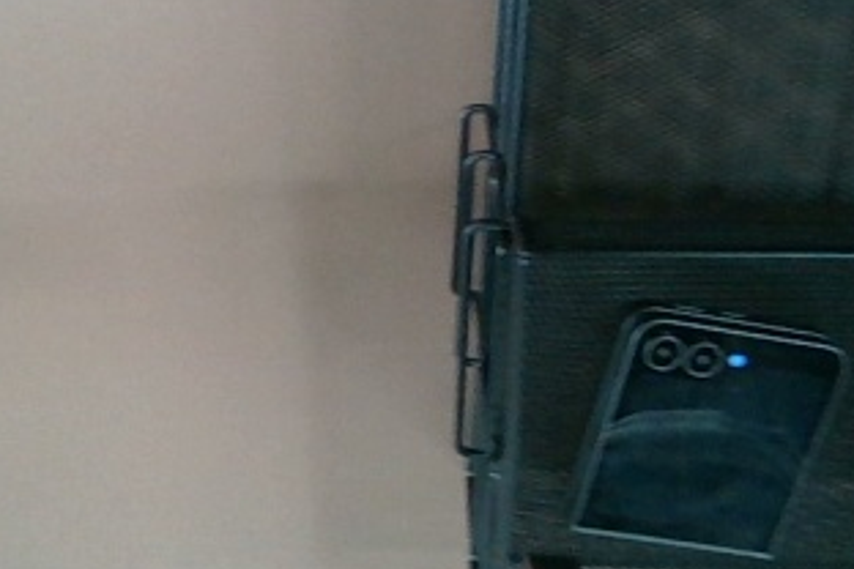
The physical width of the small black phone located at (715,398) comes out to 75 millimetres.
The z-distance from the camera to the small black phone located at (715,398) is 347 millimetres.
